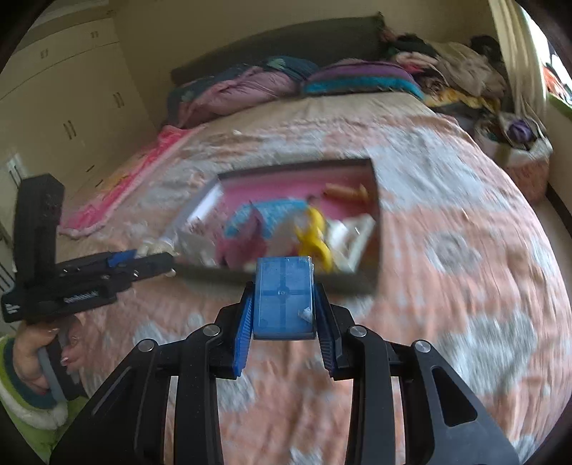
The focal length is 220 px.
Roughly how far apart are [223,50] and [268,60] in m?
0.988

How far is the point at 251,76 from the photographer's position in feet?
3.541

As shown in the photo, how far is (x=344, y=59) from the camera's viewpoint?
108.4cm

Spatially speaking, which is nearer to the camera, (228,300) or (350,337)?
(350,337)

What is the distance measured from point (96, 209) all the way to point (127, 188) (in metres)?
0.182

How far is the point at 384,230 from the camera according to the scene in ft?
0.832

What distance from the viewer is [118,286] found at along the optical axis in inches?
4.66

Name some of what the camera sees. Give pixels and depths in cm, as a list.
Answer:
- blue box (283, 297): 10.1 cm

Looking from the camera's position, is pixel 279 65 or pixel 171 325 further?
pixel 279 65

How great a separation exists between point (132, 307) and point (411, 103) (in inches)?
41.38

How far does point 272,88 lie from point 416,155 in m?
1.045

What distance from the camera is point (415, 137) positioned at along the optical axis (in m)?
0.420

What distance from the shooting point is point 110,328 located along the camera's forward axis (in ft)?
0.799

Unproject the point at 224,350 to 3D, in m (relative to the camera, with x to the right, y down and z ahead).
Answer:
(-0.021, 0.041, 0.068)

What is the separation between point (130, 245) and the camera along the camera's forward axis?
1.282 ft

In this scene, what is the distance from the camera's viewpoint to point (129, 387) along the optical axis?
4.2 cm

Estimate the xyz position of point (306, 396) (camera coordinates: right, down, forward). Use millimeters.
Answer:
(19, 139, 151)

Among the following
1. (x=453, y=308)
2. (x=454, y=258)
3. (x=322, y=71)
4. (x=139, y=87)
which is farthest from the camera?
(x=139, y=87)
